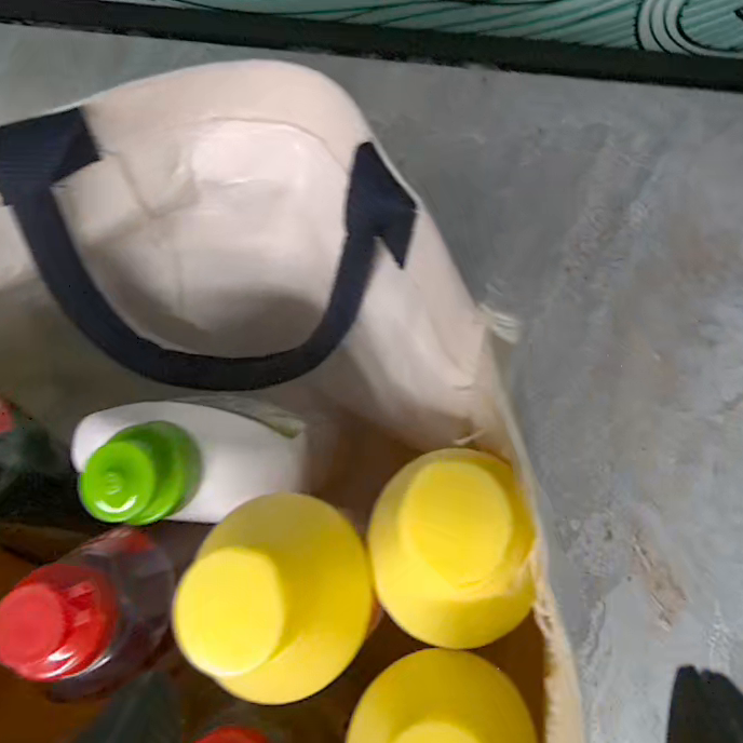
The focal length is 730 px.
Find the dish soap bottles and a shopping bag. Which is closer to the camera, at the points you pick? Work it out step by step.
Dish soap bottles: pixel (272, 598), depth: about 17.1 cm
Shopping bag: pixel (240, 210), depth: about 31.5 cm
Compare the depths: 17.1 < 31.5
Answer: dish soap bottles
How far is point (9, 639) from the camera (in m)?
0.20
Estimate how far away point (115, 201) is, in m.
0.29
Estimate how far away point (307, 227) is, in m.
0.31
